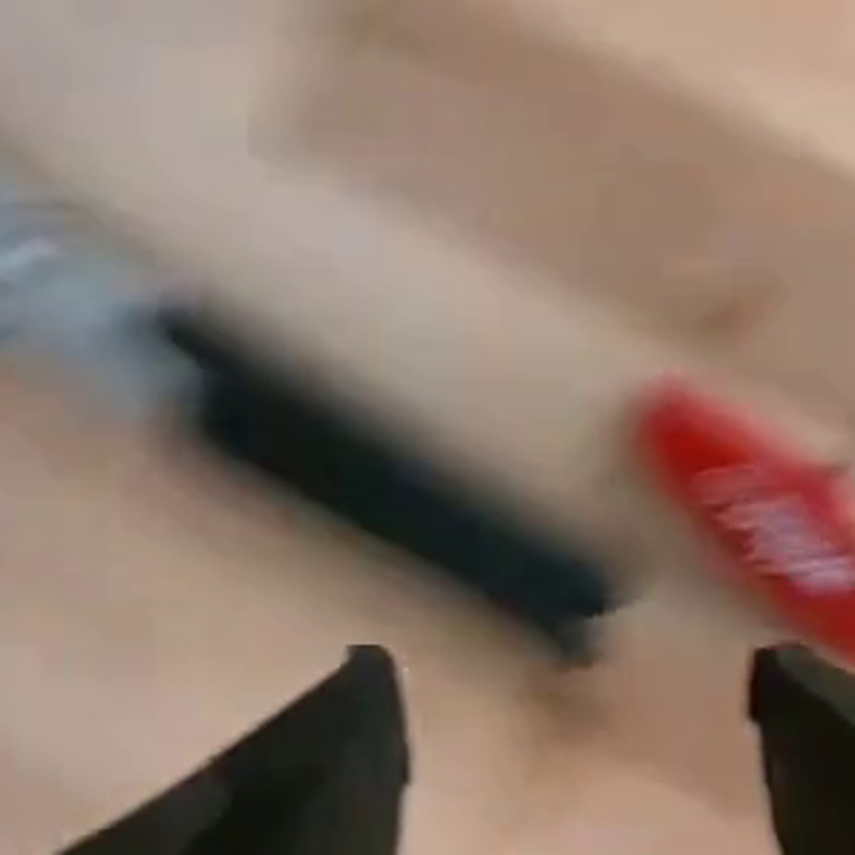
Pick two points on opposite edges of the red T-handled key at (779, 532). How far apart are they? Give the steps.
Real size ≈ 2.6 cm
Opposite edges: (740, 569), (836, 482)
Apparent size = sqrt((836 - 740)^2 + (569 - 482)^2) = 130 px
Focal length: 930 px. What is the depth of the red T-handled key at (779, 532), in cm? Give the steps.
Distance = focal length * real size / apparent size = 930 * 2.6 / 130 = 18.6 cm
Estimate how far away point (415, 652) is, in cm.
21.3
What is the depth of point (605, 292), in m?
0.188
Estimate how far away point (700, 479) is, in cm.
19.4
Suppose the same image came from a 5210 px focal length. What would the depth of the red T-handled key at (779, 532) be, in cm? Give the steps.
Distance = focal length * real size / apparent size = 5210 * 2.6 / 130 = 104.2 cm
